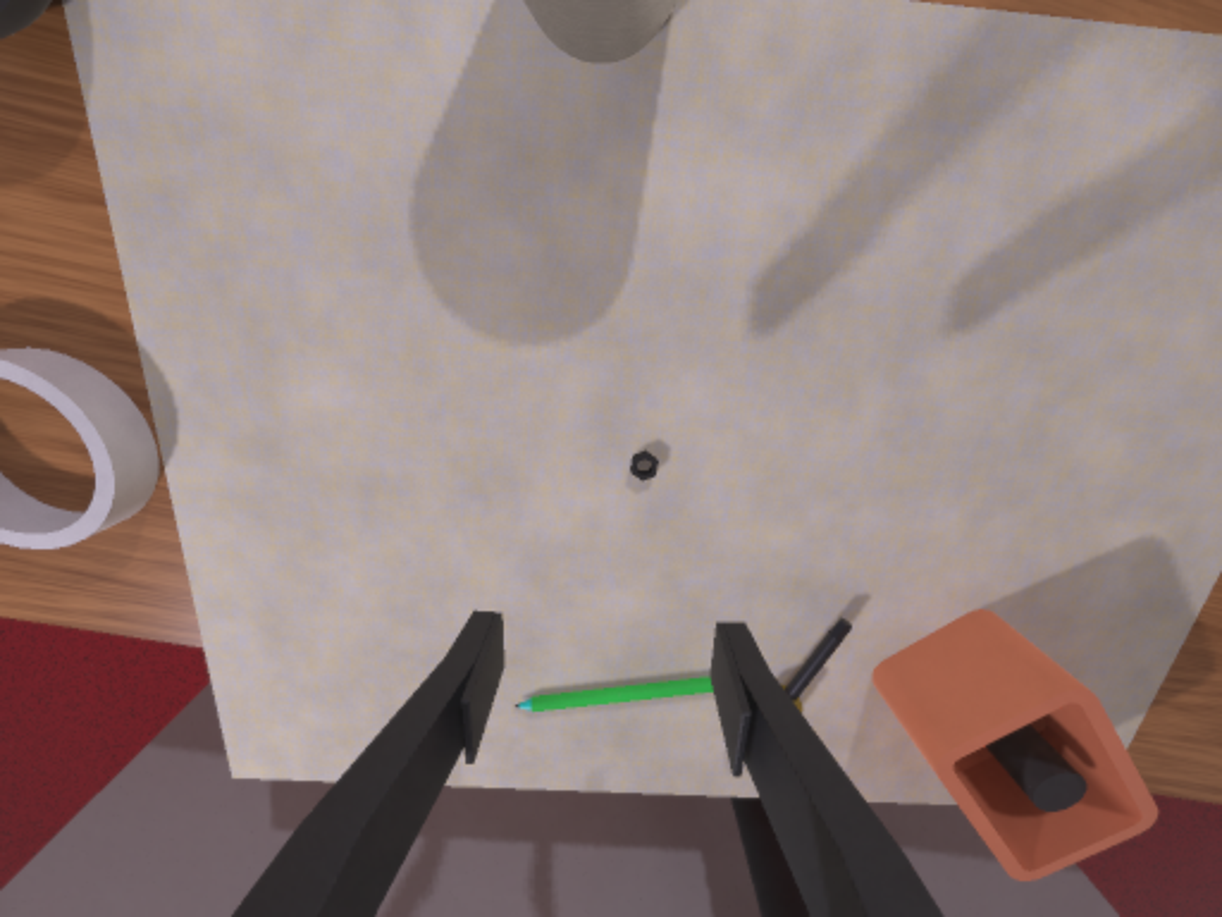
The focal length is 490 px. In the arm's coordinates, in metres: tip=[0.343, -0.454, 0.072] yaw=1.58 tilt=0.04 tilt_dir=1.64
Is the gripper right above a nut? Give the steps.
Nut: pixel (643, 474)
Spot straight below the gripper: (605, 506)
Offset right in the picture ≈ 0.019 m
Offset up in the picture ≈ 0.020 m
Picture right, in the arm's axes = (cos(yaw), sin(yaw)) = (cos(1.58), sin(1.58)) = (-0.009, 1.000)
Picture up, in the arm's axes = (-sin(yaw), cos(yaw)) = (-1.000, -0.009)
Move = offset right × picture right + offset up × picture up = 0.019 × (-0.009, 1.000) + 0.020 × (-1.000, -0.009) = (-0.020, 0.019) m
Goal = tip + move = (0.343, -0.454) + (-0.020, 0.019) = (0.323, -0.435) m
Distance to move = √((-0.020)² + 0.019²) = 0.028 m
Lined up (within 0.02 m)? 0.028 ≥ 0.02, so no
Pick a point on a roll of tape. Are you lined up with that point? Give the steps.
Roll of tape: pixel (108, 442)
Spot straight below the gripper: (605, 506)
Offset right in the picture ≈ -0.225 m
Offset up in the picture ≈ 0.033 m
Picture right, in the arm's axes = (cos(yaw), sin(yaw)) = (cos(1.58), sin(1.58)) = (-0.009, 1.000)
Picture up, in the arm's axes = (-sin(yaw), cos(yaw)) = (-1.000, -0.009)
Move = offset right × picture right + offset up × picture up = -0.225 × (-0.009, 1.000) + 0.033 × (-1.000, -0.009) = (-0.031, -0.225) m
Goal = tip + move = (0.343, -0.454) + (-0.031, -0.225) = (0.312, -0.679) m
Distance to move = √((-0.031)² + (-0.225)²) = 0.227 m
Lined up (within 0.02 m)? 0.227 ≥ 0.02, so no
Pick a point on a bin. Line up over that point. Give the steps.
Bin: pixel (989, 698)
Spot straight below the gripper: (605, 506)
Offset right in the picture ≈ 0.193 m
Offset up in the picture ≈ -0.078 m
Picture right, in the arm's axes = (cos(yaw), sin(yaw)) = (cos(1.58), sin(1.58)) = (-0.009, 1.000)
Picture up, in the arm's axes = (-sin(yaw), cos(yaw)) = (-1.000, -0.009)
Move = offset right × picture right + offset up × picture up = 0.193 × (-0.009, 1.000) + (-0.078) × (-1.000, -0.009) = (0.076, 0.194) m
Goal = tip + move = (0.343, -0.454) + (0.076, 0.194) = (0.419, -0.260) m
Distance to move = √(0.076² + 0.194²) = 0.208 m
Lined up already (within 0.02 m)? 0.208 ≥ 0.02, so no
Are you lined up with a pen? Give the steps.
Pen: pixel (616, 693)
Spot straight below the gripper: (605, 506)
Offset right in the picture ≈ 0.011 m
Offset up in the picture ≈ -0.117 m
Picture right, in the arm's axes = (cos(yaw), sin(yaw)) = (cos(1.58), sin(1.58)) = (-0.009, 1.000)
Picture up, in the arm's axes = (-sin(yaw), cos(yaw)) = (-1.000, -0.009)
Move = offset right × picture right + offset up × picture up = 0.011 × (-0.009, 1.000) + (-0.117) × (-1.000, -0.009) = (0.117, 0.012) m
Goal = tip + move = (0.343, -0.454) + (0.117, 0.012) = (0.460, -0.442) m
Distance to move = √(0.117² + 0.012²) = 0.118 m
Lined up (within 0.02 m)? 0.118 ≥ 0.02, so no
